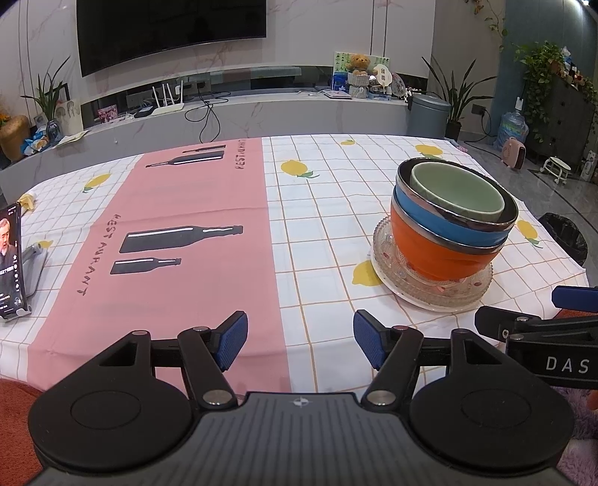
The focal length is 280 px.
[INFO] depth at point (x=286, y=397): 0.060 m
[INFO] farther one between point (x=449, y=191) and point (x=281, y=49): point (x=281, y=49)
[INFO] depth order point (x=343, y=179) vs point (x=397, y=194) - farther: point (x=343, y=179)
[INFO] d(point (x=406, y=167), point (x=343, y=179)): 0.215 m
[INFO] camera-to-point (x=304, y=274) distance: 0.298 m
[INFO] point (x=406, y=167) z distance from camera: 0.250 m
